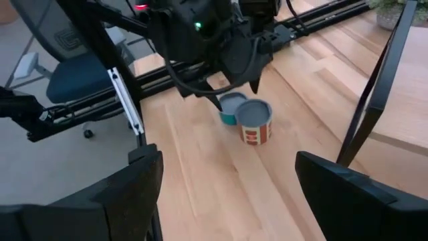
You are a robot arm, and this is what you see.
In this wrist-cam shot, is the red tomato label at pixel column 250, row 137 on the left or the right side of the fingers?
right

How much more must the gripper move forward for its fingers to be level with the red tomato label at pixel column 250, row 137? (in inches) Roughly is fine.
10

